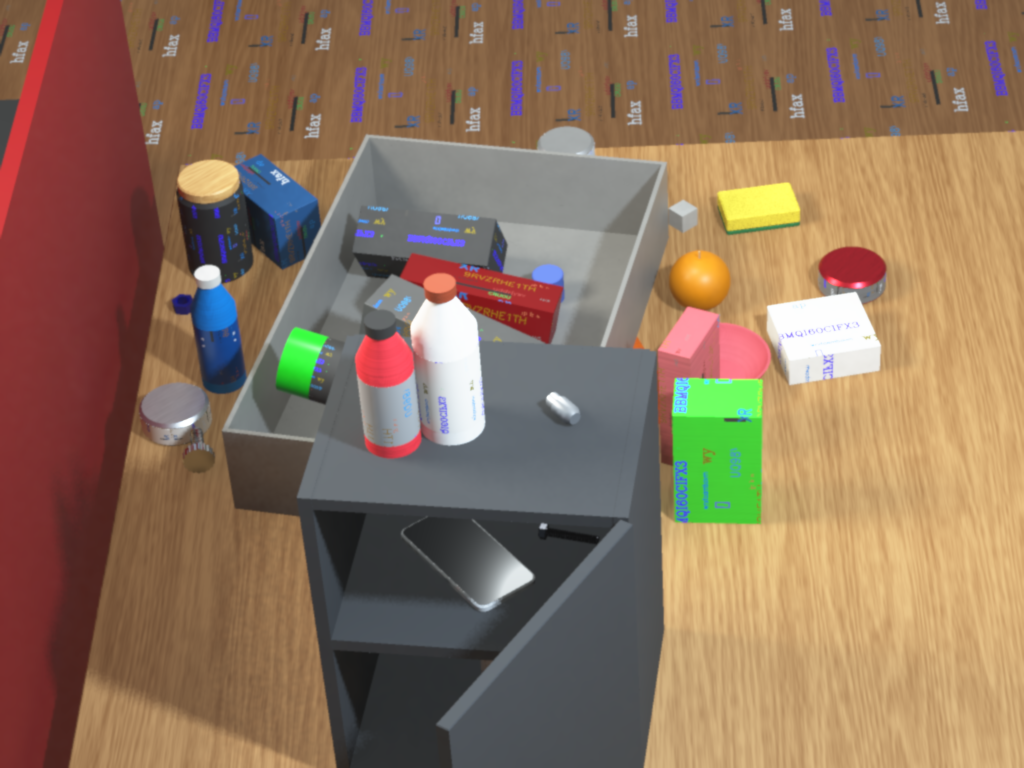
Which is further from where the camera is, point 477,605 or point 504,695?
point 477,605

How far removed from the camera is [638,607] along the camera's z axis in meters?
2.611

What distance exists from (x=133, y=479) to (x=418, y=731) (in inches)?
22.06

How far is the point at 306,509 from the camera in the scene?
2.527 metres

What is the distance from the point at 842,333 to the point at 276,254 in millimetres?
749

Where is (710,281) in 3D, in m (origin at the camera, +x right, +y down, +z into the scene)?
(0.246, -0.127, 3.289)

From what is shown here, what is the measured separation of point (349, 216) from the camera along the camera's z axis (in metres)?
3.413

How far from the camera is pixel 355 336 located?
8.869 feet

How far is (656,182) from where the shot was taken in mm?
3349

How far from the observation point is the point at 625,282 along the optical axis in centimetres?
319.4

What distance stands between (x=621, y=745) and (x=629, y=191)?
100.5 cm

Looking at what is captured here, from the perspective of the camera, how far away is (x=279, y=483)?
10.030ft

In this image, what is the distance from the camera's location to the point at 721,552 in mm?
2998

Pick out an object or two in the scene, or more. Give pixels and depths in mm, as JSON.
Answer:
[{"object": "box", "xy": [278, 212], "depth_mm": 3408}]

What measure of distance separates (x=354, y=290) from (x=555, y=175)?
300 mm

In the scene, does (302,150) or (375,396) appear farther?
(302,150)

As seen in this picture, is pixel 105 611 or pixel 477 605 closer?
pixel 477 605

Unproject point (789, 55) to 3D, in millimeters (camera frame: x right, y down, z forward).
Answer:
(554, -656, 5297)
